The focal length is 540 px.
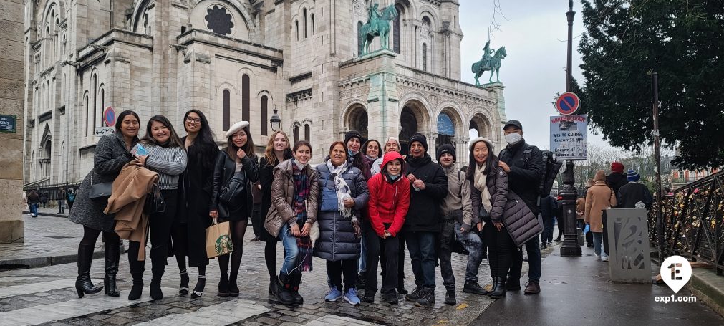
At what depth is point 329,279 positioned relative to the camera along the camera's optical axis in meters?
5.75

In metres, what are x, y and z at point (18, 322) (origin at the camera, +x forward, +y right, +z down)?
(4.24, -2.71, 1.25)

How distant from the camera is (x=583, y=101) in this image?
24495 millimetres

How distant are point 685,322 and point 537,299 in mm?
1475

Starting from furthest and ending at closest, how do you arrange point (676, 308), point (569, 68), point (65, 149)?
1. point (65, 149)
2. point (569, 68)
3. point (676, 308)

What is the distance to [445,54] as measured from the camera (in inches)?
1489

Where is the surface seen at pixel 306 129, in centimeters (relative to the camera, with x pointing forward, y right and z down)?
(3083, -321, -193)

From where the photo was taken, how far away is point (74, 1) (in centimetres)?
3372

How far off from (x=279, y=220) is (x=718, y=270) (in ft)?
15.6

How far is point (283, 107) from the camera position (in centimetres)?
3188

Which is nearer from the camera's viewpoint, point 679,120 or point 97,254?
point 97,254

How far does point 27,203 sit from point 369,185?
30961 mm

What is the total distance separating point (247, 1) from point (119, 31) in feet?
29.4

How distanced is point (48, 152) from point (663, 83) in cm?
3970

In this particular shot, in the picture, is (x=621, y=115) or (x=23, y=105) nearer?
(x=23, y=105)

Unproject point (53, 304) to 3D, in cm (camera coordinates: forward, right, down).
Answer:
(495, -284, 131)

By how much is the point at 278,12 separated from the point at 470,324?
30.3m

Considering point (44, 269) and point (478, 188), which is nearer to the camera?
point (478, 188)

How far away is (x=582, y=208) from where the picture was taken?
51.6ft

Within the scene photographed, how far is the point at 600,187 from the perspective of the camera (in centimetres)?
1041

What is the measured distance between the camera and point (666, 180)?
5178 centimetres

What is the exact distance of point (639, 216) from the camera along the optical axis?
272 inches

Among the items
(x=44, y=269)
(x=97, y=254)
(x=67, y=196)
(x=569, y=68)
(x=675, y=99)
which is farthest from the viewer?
(x=67, y=196)
